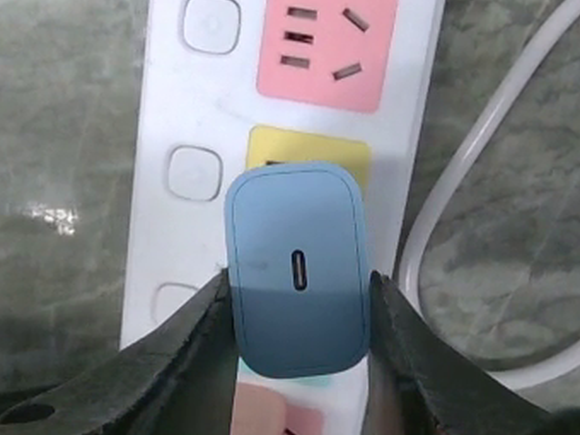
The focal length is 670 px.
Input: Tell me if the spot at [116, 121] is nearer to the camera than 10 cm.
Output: nope
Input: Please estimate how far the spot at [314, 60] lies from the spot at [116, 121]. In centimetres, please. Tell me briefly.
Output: From the spot at [314, 60] to the spot at [116, 121] it is 7.8 cm.
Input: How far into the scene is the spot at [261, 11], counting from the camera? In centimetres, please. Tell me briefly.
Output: The spot at [261, 11] appears at a camera distance of 17.7 cm.
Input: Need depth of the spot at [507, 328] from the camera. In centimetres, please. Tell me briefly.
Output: The camera sees the spot at [507, 328] at a depth of 22.1 cm.
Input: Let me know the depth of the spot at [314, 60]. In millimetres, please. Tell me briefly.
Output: The distance from the camera to the spot at [314, 60] is 178 mm.
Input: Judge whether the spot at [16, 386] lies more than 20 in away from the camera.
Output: nope
